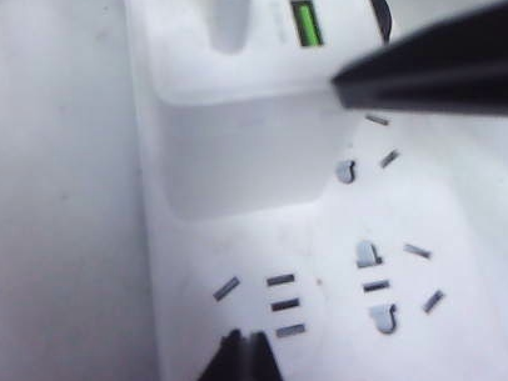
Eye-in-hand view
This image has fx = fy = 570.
Q1. Distance the end effector must still advance to come level with the long white power strip at x=360, y=284?
A) 69 mm
B) 33 mm
C) 48 mm
D) 99 mm
A1. C)

Q2. On which side, left or right, of the fingers is the long white power strip at x=360, y=284?
A) left
B) right
A2. B)

